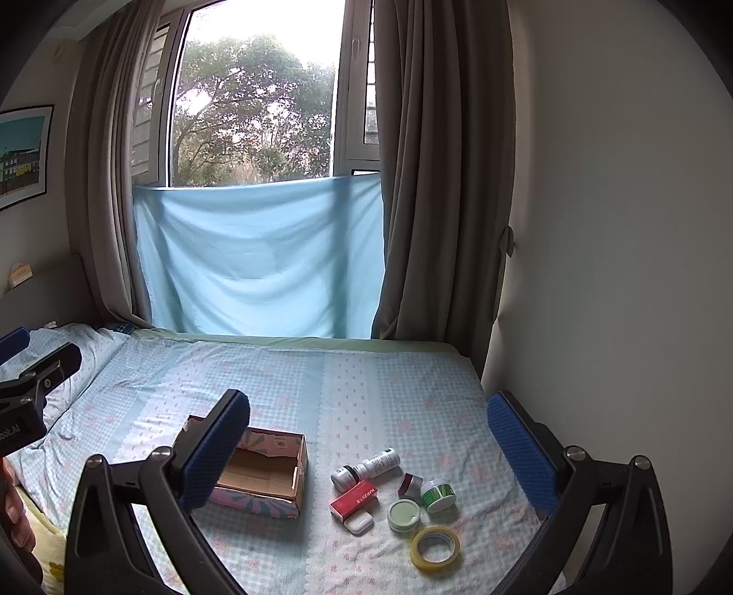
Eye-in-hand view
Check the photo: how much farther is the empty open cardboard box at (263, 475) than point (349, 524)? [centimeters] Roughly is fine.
10 cm
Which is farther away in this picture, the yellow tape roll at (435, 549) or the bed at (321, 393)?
The bed
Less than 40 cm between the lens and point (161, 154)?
No
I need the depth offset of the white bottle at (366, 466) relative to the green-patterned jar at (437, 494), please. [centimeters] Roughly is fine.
9 cm
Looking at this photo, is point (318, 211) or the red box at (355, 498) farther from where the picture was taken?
Point (318, 211)
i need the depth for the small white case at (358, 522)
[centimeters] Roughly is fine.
46 cm
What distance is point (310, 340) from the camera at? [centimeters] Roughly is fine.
110 cm
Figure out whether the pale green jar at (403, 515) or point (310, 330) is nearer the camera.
The pale green jar at (403, 515)
